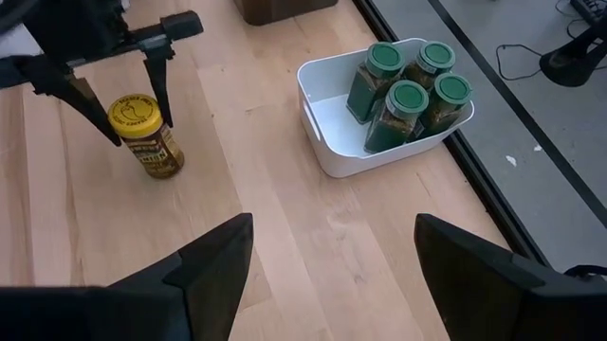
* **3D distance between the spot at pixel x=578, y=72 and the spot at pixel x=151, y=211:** 209.7 centimetres
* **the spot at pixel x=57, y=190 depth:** 37.5 centimetres
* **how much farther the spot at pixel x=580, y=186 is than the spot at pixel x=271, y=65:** 92.0 centimetres
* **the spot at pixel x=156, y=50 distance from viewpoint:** 27.8 centimetres
